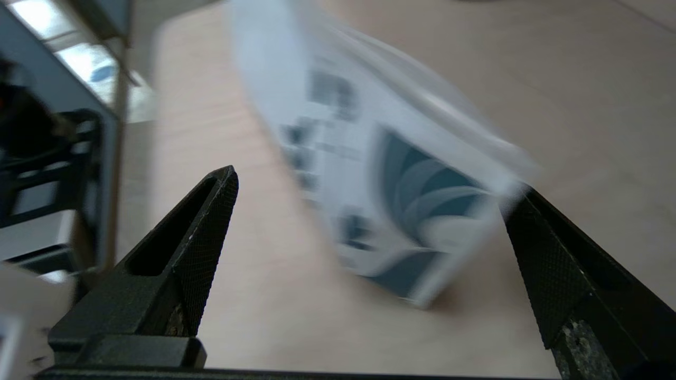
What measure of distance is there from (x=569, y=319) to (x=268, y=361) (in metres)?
0.115

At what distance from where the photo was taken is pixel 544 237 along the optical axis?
0.090 metres

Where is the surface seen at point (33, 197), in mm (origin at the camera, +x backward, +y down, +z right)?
(-473, 9, -434)

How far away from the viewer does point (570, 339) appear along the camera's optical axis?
0.260ft

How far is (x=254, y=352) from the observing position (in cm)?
14.8

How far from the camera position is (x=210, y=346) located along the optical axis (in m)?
0.154

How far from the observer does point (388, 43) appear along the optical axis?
259 mm

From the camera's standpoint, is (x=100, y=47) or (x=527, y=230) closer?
(x=527, y=230)

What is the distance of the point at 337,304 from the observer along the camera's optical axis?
15.5 centimetres

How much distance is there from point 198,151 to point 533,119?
210mm

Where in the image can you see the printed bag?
[402,210]

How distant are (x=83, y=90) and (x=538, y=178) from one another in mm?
1644

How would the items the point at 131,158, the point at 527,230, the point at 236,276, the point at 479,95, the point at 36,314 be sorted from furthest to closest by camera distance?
the point at 131,158 → the point at 36,314 → the point at 479,95 → the point at 236,276 → the point at 527,230

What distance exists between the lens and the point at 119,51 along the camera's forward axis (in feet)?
6.380

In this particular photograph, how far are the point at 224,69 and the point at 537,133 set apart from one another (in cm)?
23.3

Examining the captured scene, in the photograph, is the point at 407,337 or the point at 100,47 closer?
the point at 407,337

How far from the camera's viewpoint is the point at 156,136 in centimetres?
25.7

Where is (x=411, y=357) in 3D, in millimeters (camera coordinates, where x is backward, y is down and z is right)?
(-139, 68, 28)
